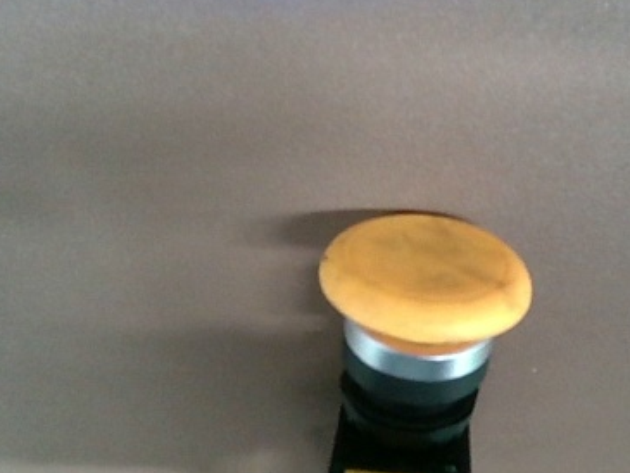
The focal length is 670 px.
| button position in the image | (411, 385) |
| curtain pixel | No curtain visible. |
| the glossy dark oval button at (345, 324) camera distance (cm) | No glossy dark oval button in this image. |
